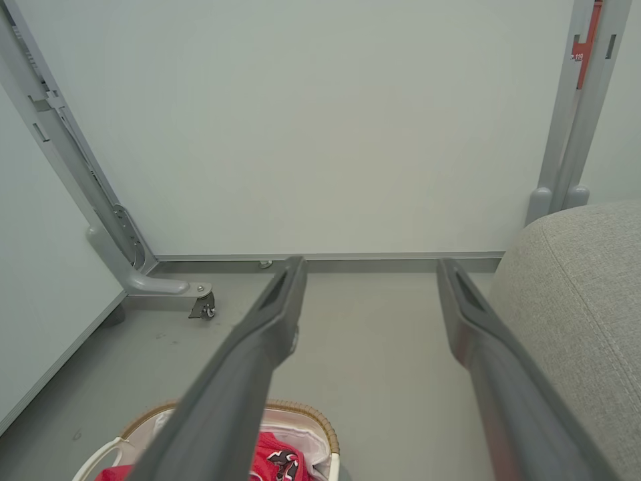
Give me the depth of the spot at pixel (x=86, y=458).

approx. 580 millimetres

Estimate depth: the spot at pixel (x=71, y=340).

approx. 689 millimetres

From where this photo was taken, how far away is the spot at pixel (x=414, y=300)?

approx. 722 millimetres

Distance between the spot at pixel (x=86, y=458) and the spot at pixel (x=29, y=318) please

approx. 262 millimetres

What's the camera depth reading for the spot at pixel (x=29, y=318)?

approx. 619 millimetres

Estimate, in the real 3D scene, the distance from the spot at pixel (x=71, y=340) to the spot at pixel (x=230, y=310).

approx. 304 millimetres

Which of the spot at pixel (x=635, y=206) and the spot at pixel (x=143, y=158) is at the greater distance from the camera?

the spot at pixel (x=143, y=158)

